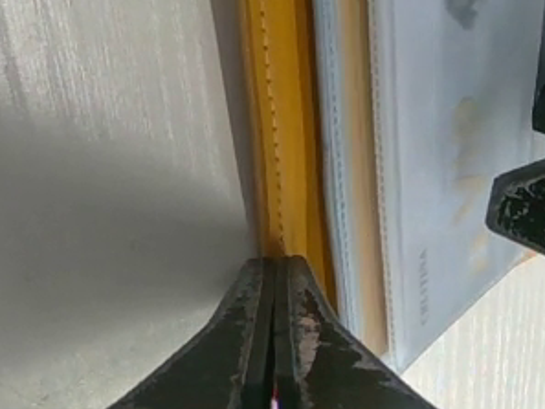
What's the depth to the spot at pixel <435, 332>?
About 0.173 metres.

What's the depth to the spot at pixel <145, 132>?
About 0.126 metres.

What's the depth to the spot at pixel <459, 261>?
About 0.170 metres.

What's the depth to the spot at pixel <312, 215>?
About 0.145 metres.

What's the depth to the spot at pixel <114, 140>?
About 0.123 metres.

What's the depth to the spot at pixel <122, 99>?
About 0.121 metres.

